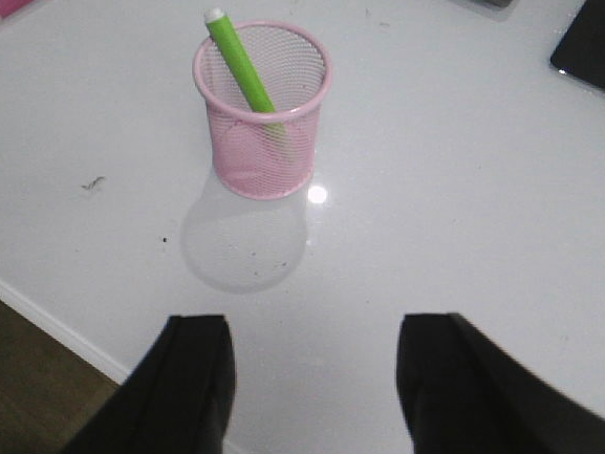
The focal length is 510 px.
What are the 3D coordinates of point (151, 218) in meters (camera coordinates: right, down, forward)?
(-0.111, -0.006, 0.382)

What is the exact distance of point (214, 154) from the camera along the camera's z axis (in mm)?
376

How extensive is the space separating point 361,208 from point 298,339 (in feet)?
0.374

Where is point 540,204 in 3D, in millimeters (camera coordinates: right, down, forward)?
(188, -17, 410)

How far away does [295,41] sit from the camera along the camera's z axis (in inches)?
13.88

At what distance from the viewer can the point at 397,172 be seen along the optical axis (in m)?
0.416

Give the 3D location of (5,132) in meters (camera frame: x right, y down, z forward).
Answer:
(-0.235, -0.075, 0.410)

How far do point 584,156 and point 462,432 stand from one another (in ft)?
1.389

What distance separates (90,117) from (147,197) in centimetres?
9.3

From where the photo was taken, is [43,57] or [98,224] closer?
[98,224]

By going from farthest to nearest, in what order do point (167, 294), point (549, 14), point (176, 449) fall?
point (549, 14)
point (167, 294)
point (176, 449)

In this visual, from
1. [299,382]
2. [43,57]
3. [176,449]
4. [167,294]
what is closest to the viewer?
[176,449]

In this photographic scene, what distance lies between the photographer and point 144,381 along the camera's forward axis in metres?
0.091

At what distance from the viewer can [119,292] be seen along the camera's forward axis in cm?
35.3

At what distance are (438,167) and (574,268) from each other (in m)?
0.125

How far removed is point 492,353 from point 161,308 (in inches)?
11.34

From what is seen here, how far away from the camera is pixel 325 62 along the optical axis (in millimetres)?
336

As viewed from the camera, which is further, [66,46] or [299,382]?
[66,46]

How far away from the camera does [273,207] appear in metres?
0.393

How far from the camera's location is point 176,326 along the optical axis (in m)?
0.107

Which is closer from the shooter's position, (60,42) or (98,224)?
(98,224)

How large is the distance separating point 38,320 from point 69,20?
0.944 ft

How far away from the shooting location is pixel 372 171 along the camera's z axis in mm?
415
